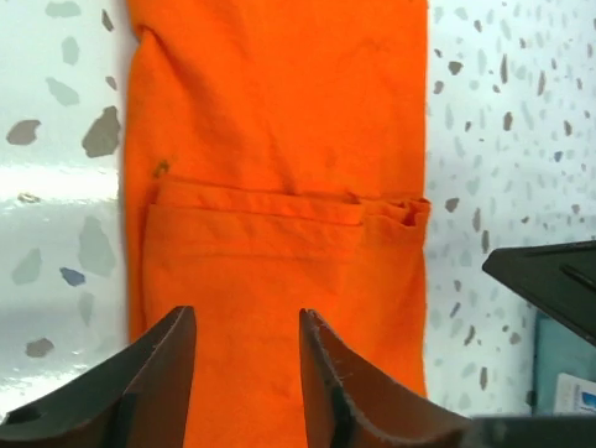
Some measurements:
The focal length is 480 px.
Input: Give me the range from the camera to pixel [323, 240]. I need it in cm. Round it. Write numbers in words.
Output: twenty-seven centimetres
Input: Between pixel [359, 160] and pixel [547, 348], what's the distance? I need it in cm. Round it. Write numbers in words.
Output: thirty-one centimetres
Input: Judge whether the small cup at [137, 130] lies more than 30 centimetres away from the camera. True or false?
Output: no small cup in view
